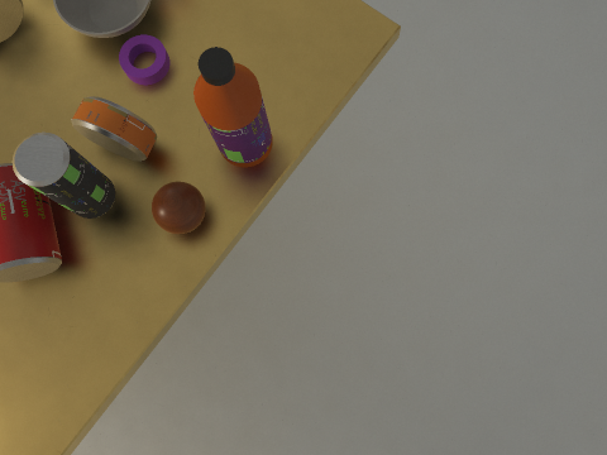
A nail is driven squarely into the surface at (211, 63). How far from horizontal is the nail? 90 degrees.
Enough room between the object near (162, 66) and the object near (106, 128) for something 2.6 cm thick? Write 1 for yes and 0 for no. 1
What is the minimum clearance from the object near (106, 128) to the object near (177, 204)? 3.8 cm.
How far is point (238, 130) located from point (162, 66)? 18.0 cm.
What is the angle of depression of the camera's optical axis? 77 degrees.
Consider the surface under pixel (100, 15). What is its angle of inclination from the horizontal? 0 degrees.
